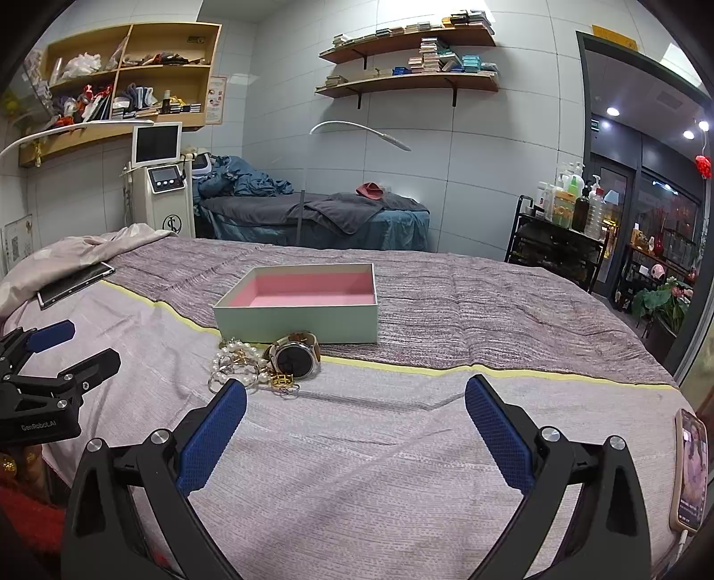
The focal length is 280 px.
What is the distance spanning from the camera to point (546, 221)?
0.723m

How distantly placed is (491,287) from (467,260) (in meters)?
0.161

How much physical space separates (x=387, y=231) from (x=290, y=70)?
2.051 metres

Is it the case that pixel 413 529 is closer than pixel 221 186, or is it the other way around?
pixel 413 529

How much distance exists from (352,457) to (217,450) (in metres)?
0.122

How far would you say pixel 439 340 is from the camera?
310 millimetres

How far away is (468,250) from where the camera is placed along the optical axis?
4.679ft

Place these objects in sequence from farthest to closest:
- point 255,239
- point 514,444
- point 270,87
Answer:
point 270,87
point 255,239
point 514,444

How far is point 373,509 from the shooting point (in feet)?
0.436

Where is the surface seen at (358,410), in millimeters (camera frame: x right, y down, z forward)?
(1, 90, 214)

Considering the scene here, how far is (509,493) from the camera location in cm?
12.8

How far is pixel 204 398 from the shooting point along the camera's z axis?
0.211 meters

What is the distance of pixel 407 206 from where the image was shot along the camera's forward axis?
48.48 inches

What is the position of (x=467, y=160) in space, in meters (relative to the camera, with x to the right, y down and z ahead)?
(0.595, -0.753, 1.250)

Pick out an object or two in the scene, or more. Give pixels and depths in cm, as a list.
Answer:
- treatment bed [321,214]: 105.0 cm

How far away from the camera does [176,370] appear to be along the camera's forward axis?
9.70 inches

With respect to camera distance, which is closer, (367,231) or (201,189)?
(367,231)

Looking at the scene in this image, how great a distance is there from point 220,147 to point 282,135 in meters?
0.835
